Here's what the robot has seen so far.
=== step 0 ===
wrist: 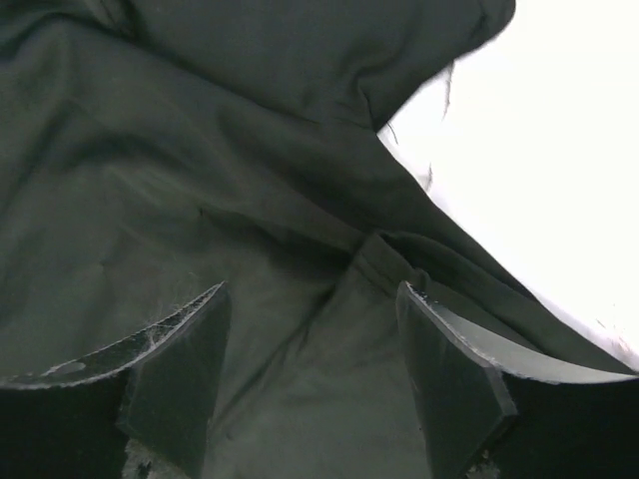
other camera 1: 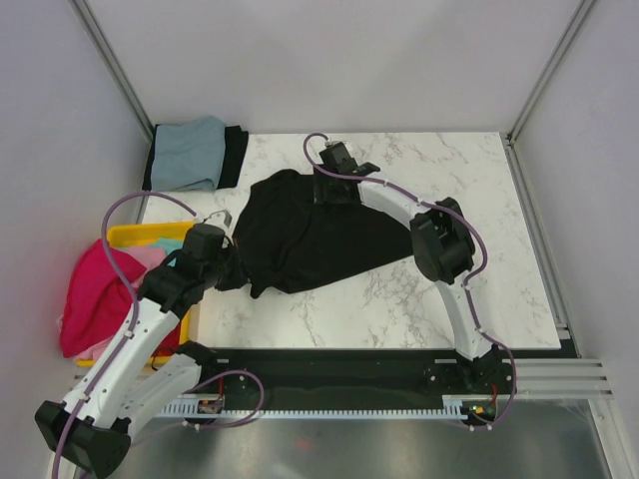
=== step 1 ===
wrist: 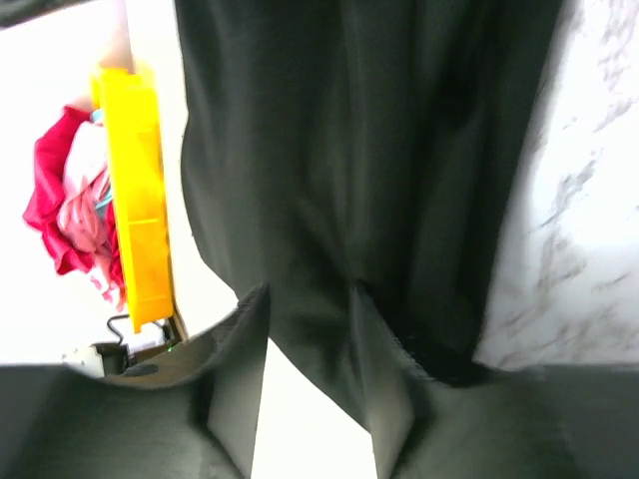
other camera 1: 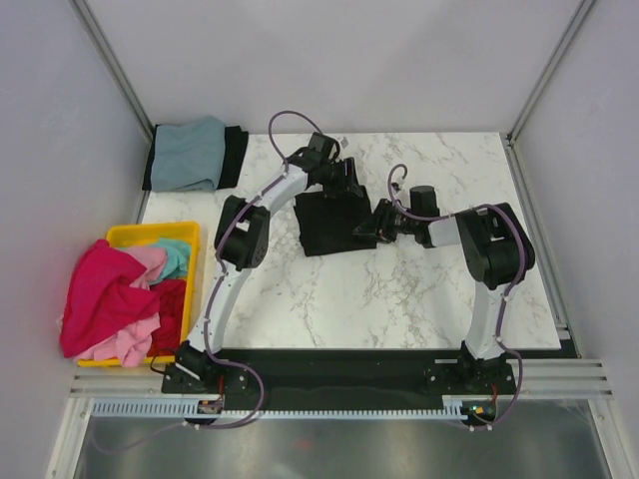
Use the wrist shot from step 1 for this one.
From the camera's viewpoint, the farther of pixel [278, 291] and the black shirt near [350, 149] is pixel [278, 291].
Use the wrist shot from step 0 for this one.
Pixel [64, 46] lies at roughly 193 millimeters from the camera.
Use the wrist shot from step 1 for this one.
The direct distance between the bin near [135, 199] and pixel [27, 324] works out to 462 millimeters.
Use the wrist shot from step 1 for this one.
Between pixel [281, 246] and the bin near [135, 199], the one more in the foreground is pixel [281, 246].
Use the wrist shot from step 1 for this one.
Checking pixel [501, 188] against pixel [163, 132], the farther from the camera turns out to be pixel [163, 132].
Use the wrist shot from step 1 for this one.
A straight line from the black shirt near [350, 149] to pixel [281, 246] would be 50 millimeters long.
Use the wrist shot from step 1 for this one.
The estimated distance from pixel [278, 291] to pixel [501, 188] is 99 millimeters.
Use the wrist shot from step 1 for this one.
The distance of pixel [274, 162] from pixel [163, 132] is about 377 millimeters.
